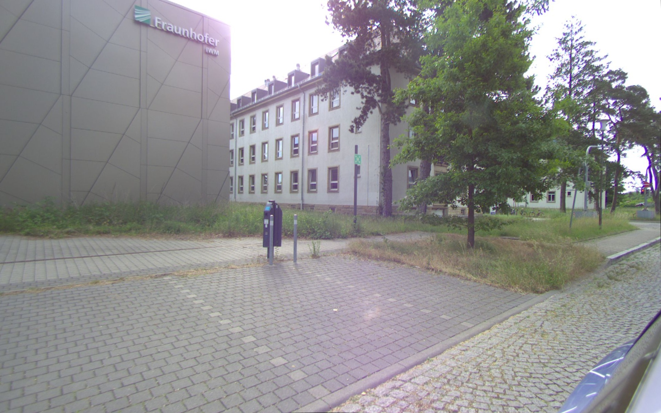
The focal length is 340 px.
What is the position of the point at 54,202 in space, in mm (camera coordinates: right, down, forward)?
(-10538, 6, 13277)

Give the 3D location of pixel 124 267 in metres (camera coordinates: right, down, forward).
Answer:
(-4.06, 1.27, 6.89)

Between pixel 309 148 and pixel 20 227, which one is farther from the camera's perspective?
pixel 309 148

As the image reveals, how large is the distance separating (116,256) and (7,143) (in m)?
8.72

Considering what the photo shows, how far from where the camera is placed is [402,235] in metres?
14.3

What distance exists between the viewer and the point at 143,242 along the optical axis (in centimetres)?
1007

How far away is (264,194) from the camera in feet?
126

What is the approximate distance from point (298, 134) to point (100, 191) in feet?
69.4

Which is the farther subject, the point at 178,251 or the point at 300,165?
the point at 300,165

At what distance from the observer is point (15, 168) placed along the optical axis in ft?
41.1

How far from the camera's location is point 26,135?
1271cm

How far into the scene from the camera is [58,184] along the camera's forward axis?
43.7 ft

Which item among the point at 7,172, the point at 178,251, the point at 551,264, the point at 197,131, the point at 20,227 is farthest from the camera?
the point at 197,131

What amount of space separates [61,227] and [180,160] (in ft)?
20.0

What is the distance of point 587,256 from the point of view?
829 centimetres

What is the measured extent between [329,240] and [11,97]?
12.6 m

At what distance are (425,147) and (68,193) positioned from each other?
13.5 meters

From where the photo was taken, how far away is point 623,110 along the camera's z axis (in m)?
40.5

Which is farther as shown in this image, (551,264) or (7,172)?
(7,172)

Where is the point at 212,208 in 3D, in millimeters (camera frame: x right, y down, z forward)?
(-4666, 244, 14077)

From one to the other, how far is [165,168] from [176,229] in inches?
212

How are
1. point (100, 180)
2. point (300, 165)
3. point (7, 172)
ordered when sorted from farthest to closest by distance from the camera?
point (300, 165) → point (100, 180) → point (7, 172)

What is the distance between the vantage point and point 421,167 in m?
20.6
